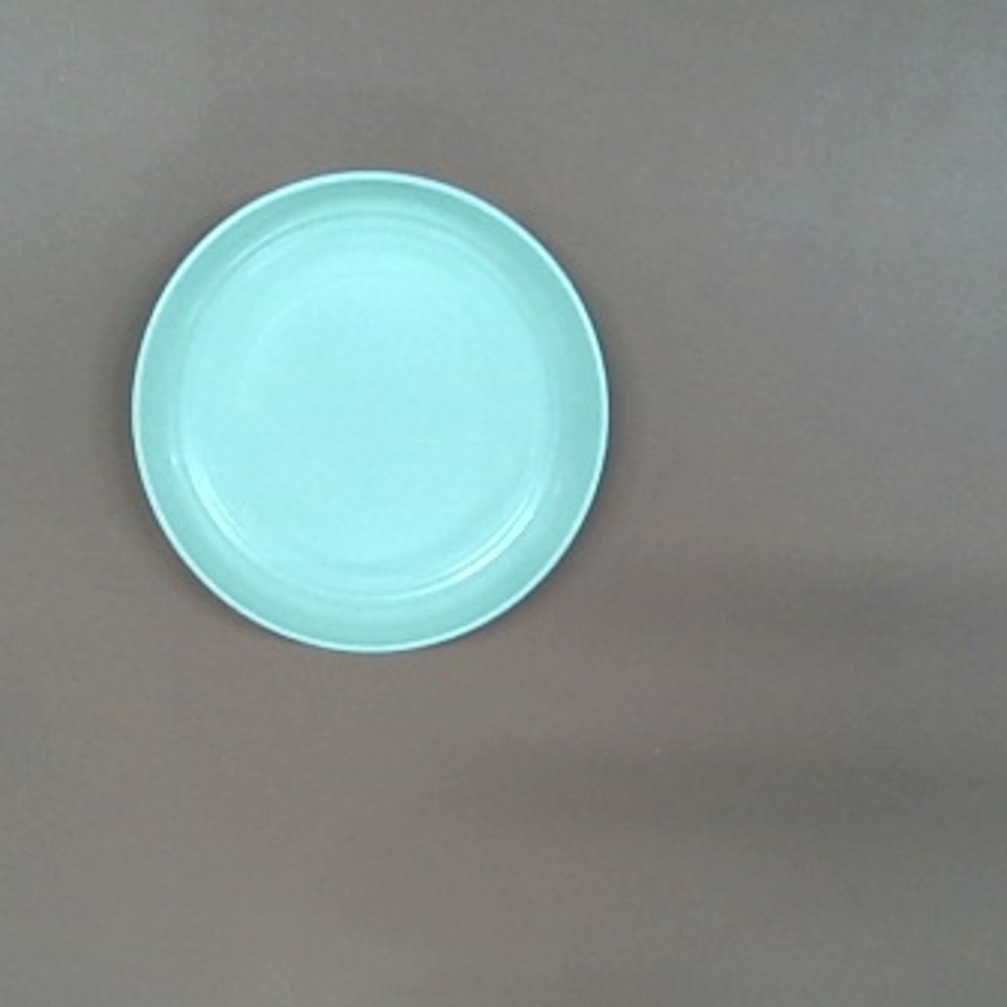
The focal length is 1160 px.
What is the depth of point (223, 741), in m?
0.551
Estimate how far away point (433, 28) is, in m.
0.460
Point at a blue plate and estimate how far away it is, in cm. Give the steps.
Location: (370, 385)
Endpoints: (371, 175), (371, 651)
Apparent size = 651 - 175 = 476 px
Real size ≈ 19.7 cm
Depth = focal length × real size / apparent size = 1160 × 19.7 / 476 = 48.0 cm
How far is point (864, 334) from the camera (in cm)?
49.6
